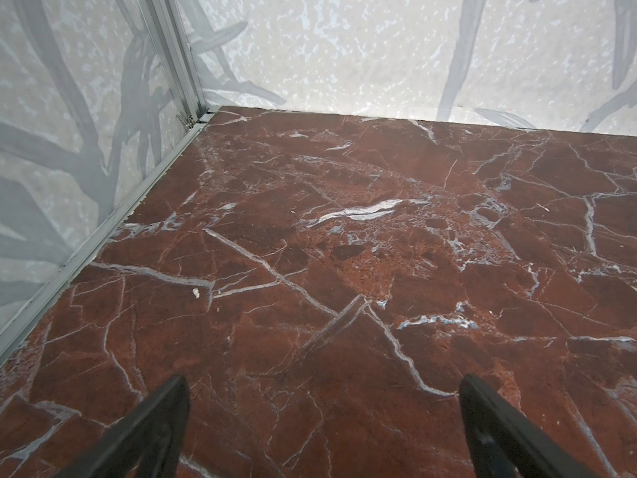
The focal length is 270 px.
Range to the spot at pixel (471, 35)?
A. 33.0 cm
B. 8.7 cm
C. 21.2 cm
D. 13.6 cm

A

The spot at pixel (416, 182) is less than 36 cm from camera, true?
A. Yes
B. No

A

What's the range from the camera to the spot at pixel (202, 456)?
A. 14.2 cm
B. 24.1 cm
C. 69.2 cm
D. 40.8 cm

A

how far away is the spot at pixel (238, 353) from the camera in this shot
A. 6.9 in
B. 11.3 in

A

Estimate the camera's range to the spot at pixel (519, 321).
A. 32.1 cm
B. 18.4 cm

B

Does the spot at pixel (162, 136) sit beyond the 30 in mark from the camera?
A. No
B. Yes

A

